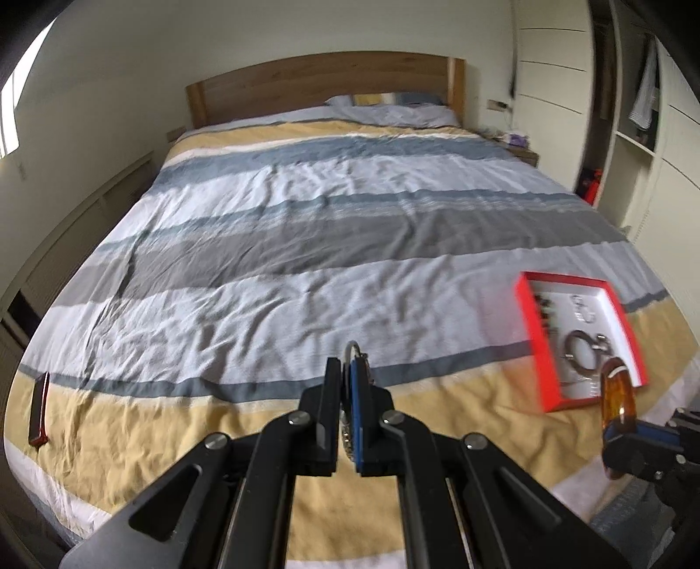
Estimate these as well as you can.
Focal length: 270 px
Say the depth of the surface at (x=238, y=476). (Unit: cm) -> 6.1cm
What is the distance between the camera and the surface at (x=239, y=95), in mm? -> 1262mm
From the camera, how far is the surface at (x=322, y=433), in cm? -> 7.3cm
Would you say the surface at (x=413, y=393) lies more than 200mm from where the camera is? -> Yep
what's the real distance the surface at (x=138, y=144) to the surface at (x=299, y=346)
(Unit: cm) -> 204.1cm
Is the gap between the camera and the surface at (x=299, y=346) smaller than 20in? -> Yep
